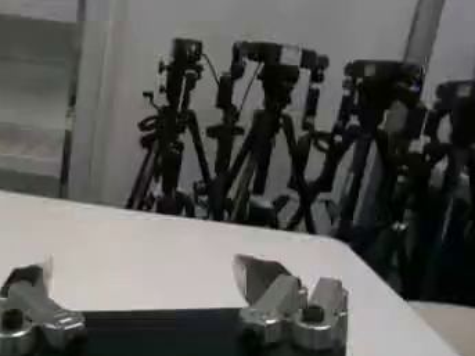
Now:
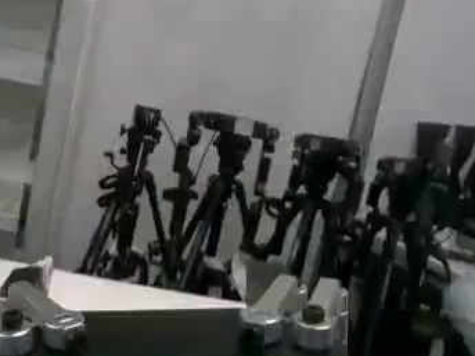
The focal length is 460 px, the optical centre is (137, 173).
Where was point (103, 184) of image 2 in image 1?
[143, 126]
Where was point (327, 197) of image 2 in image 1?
[382, 127]
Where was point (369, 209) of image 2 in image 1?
[426, 140]
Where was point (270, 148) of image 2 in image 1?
[319, 78]
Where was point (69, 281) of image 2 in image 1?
[123, 218]
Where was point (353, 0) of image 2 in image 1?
out of view
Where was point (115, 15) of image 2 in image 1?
out of view
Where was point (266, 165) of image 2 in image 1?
[314, 97]
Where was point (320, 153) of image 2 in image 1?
[375, 79]
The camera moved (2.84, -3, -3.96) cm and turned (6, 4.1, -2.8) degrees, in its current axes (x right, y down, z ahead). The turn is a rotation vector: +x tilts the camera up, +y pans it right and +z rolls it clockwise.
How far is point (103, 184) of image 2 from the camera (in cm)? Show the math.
Match in image 1: (143, 126)
Lens distortion: small
Without the rotation = (143, 126) rotated by (-6, -4.1, 2.8) degrees = (111, 174)
Shift in y = 174 - 184 = -10 px
Pixels from centre = 174 - 173 = 1 px
Depth = (focal length * move down - pixels from centre * move ahead) / shift = (460 * (-3) - 1 * (-3.96)) / (-10) = (-1380 - (-3.96)) / (-10) = -1376.04 / (-10) = 137.6 cm
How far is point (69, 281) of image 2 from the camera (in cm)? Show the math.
Match in image 1: (123, 218)
Lens distortion: small
Without the rotation = (123, 218) rotated by (-6, -4.1, 2.8) degrees = (86, 266)
Shift in x = 86 - 69 = 17 px
Pixels from centre = 86 - 137 = -51 px
Depth = (focal length * move right - pixels from centre * move ahead) / shift = (460 * 2.84 - (-51) * (-3.96)) / 17 = (1306.4 - 201.96) / 17 = 1104.44 / 17 = 65.0 cm
